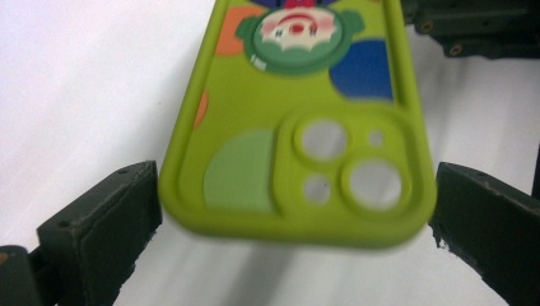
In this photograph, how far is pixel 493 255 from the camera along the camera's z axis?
70 mm

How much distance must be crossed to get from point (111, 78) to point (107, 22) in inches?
2.01

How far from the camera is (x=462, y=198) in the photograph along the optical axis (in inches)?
3.04

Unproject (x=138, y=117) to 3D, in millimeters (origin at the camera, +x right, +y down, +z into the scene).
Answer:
(-90, -24, 188)

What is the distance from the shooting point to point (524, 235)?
6.2cm

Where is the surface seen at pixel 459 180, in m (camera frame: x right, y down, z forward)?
(0.054, 0.008, 0.078)

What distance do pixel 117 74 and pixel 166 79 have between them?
0.04 meters

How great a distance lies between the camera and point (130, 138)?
18.3 centimetres

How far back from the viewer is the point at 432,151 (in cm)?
19.6

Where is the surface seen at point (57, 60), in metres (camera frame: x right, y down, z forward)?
(-0.153, -0.067, 0.198)

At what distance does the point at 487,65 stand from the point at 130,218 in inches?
10.91

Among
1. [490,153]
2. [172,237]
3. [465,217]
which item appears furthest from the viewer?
[490,153]

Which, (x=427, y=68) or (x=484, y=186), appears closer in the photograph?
(x=484, y=186)

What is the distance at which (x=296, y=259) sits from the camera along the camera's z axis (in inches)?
6.54

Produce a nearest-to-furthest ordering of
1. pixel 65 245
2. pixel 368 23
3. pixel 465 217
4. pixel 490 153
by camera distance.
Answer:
pixel 65 245
pixel 465 217
pixel 368 23
pixel 490 153

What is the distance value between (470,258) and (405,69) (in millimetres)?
68

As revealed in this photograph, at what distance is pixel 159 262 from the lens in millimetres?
160

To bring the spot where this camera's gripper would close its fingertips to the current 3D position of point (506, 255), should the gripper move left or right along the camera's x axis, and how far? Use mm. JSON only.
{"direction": "right", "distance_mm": 48}

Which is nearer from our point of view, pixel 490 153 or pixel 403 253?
pixel 403 253

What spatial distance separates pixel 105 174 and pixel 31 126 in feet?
0.20

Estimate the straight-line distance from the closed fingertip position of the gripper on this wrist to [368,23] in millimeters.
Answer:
71

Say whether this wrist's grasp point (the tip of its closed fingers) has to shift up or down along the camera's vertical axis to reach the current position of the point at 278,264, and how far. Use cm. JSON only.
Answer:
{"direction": "down", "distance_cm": 5.9}

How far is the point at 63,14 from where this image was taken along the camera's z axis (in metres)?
0.21

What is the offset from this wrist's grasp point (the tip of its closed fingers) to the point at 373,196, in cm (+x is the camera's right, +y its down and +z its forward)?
(5.9, 2.1, 6.8)

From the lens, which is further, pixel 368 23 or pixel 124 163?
pixel 124 163

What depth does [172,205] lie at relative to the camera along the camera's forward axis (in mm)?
79

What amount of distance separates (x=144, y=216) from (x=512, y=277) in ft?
0.31
